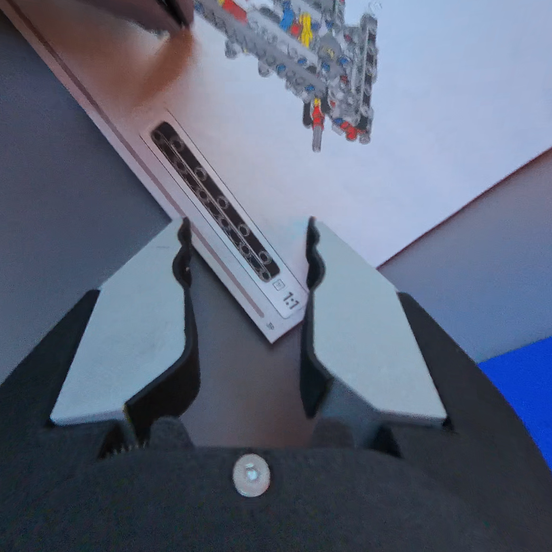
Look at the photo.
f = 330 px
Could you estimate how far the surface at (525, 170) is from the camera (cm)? 16.4 centimetres
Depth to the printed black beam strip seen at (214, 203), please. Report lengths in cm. 14.9 centimetres
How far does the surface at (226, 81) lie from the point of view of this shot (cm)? 13.5 centimetres
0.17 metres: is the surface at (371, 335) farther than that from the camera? no
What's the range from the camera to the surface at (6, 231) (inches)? 5.6 inches
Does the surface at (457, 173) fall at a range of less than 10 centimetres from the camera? no
